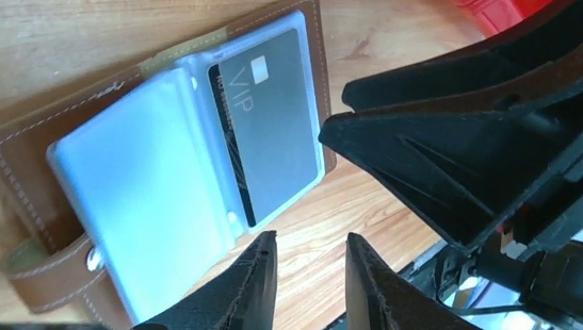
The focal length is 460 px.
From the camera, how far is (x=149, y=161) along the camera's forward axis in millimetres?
172

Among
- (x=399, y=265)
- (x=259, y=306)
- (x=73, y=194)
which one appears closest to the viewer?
(x=259, y=306)

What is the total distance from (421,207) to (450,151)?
0.03 m

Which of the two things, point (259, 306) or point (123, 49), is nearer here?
point (259, 306)

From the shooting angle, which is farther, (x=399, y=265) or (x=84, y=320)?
(x=399, y=265)

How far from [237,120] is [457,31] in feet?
0.75

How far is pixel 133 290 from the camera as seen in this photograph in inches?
6.97

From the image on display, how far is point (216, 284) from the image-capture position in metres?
0.10

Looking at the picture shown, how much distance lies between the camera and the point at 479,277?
0.52m

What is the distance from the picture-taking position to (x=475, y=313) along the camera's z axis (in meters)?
0.47

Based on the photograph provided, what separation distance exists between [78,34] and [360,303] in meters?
0.13

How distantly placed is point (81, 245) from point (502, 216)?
0.15 metres

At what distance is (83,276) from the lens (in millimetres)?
161

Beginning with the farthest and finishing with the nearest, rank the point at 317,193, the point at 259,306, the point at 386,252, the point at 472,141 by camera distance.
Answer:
the point at 386,252
the point at 317,193
the point at 472,141
the point at 259,306

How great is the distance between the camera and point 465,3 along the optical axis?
282mm

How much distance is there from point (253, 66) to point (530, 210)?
0.13 m

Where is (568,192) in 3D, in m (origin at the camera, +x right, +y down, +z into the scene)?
(0.097, 0.009, 0.156)

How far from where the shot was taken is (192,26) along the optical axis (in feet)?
0.62

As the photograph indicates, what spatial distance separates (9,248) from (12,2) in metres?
0.08

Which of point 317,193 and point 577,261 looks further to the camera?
point 577,261

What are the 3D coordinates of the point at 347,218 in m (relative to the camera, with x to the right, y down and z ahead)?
(0.040, 0.038, 0.321)

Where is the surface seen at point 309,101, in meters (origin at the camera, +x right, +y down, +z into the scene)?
(0.009, -0.032, 0.238)

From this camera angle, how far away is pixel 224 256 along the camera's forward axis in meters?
0.22
